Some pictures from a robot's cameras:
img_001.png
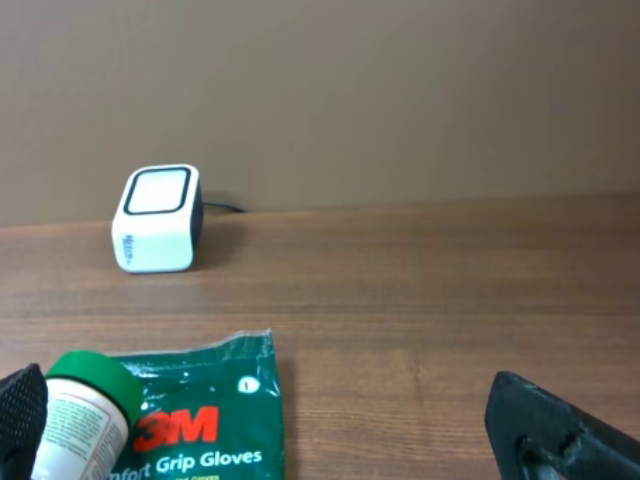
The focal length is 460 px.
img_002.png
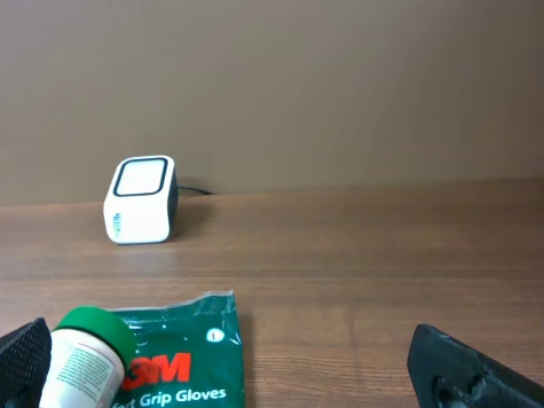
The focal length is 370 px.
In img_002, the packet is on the left.
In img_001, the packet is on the left.
